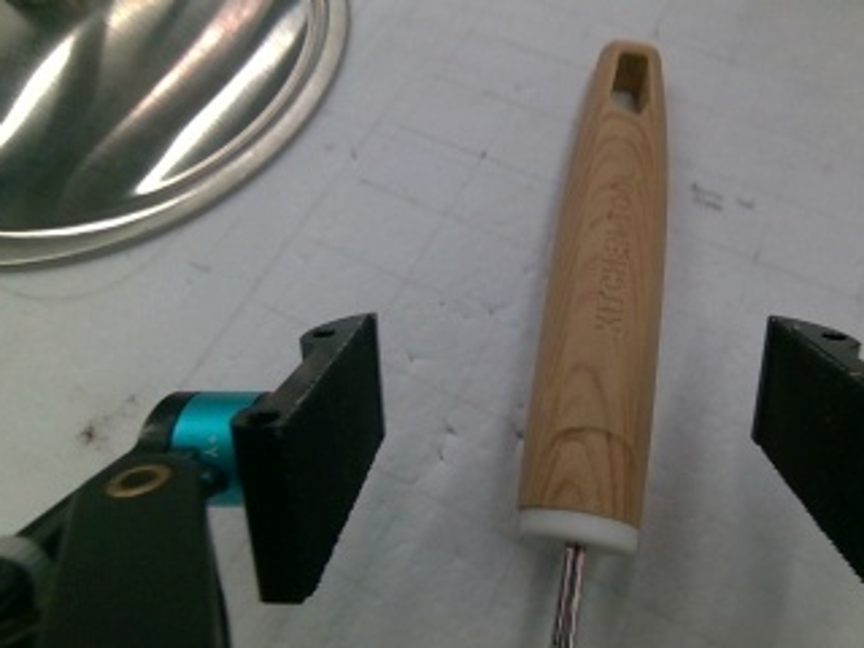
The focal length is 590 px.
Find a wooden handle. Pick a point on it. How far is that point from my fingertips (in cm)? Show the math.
Where the fingertips would meet: at (563, 362), depth: about 11.4 cm
Wooden handle: at (595, 382), depth: about 10.3 cm
Ahead = object depth - fingertip depth = 10.3 - 11.4 = -1.1 cm
Right of the fingertips: about 0.5 cm
Down from the fingertips: about 0.3 cm
Distance = sqrt(ahead^2 + right^2 + down^2) = sqrt((-1.1)^2 + 0.5^2 + 0.3^2) = 1.2 cm
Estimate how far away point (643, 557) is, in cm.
11.0
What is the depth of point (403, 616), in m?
0.11
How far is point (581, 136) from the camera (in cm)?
13.6
